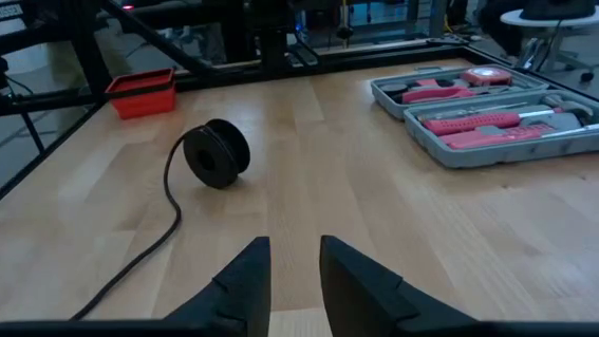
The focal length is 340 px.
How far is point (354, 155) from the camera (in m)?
0.405
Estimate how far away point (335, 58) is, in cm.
71.7
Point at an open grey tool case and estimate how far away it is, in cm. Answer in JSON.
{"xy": [483, 106], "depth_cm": 43.0}
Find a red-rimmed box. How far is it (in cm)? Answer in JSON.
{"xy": [143, 96], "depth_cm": 59.5}
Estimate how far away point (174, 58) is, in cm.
68.9
